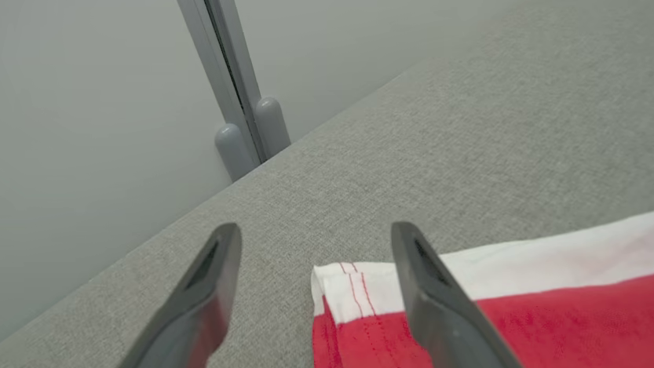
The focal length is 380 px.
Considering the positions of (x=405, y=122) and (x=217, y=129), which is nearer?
(x=405, y=122)

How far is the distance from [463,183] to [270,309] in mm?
112

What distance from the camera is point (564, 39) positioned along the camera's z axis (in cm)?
30.5

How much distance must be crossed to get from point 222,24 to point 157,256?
0.353m

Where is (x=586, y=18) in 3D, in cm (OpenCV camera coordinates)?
(22.2, -14.2, 33.3)

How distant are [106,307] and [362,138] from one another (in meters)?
0.166

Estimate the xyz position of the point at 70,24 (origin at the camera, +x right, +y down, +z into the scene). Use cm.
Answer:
(-23.3, -14.5, 35.1)

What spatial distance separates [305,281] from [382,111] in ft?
0.474

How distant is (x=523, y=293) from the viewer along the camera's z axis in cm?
13.9

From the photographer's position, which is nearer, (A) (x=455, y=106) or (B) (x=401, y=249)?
(B) (x=401, y=249)

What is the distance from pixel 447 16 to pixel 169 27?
518 millimetres

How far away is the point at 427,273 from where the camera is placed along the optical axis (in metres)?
0.081

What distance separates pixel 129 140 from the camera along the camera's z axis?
43.4cm

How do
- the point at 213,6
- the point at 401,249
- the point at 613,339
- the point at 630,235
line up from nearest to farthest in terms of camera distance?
the point at 401,249, the point at 613,339, the point at 630,235, the point at 213,6

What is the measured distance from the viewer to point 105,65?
0.385m

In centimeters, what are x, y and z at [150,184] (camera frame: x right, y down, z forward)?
(-21.8, 0.1, 47.3)

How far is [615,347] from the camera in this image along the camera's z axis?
0.118 meters

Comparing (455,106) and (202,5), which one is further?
(202,5)

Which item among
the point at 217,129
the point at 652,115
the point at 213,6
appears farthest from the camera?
the point at 217,129

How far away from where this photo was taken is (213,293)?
0.081m

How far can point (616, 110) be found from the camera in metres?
0.223

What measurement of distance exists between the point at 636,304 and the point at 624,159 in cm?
9.7

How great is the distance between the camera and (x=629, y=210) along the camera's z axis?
0.549 feet
